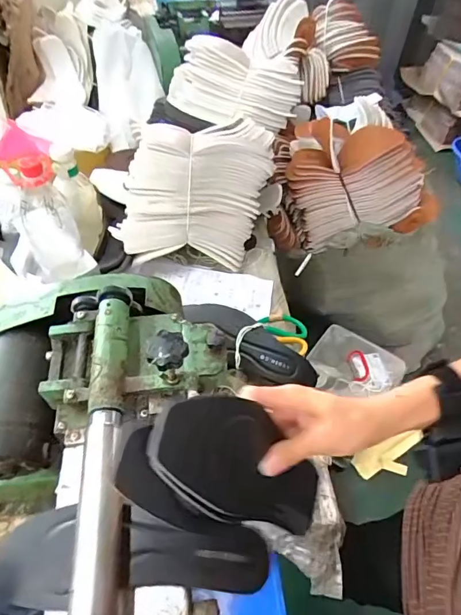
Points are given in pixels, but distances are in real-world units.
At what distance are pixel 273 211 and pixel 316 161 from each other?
0.145 metres

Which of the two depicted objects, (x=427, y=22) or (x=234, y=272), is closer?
(x=234, y=272)

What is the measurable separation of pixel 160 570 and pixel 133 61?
1.123m

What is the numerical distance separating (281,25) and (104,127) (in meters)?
0.461

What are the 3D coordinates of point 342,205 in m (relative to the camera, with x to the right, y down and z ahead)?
(0.241, -0.219, 0.938)

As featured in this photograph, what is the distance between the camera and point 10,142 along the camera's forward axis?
0.955m

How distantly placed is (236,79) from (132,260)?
16.45 inches

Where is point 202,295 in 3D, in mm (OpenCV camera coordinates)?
(-54, -23, 842)

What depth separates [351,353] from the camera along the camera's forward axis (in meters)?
1.177

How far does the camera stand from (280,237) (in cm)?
106.3

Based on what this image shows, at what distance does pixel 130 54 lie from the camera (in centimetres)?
109.2

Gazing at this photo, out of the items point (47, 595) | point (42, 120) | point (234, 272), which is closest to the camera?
point (47, 595)

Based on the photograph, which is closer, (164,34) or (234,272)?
(234,272)

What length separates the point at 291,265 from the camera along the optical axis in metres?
1.143

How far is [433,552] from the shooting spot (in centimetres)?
49.9

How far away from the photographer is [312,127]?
86.5 centimetres

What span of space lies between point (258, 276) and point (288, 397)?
1.808ft

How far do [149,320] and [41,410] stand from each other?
0.160m

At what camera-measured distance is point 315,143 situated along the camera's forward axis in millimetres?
896

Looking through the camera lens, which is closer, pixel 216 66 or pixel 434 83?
pixel 216 66

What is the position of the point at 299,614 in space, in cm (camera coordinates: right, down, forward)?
(16.7, 74.4, 106.2)

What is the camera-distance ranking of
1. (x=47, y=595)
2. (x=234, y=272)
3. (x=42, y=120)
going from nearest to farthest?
(x=47, y=595), (x=234, y=272), (x=42, y=120)

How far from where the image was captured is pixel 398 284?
1204 mm
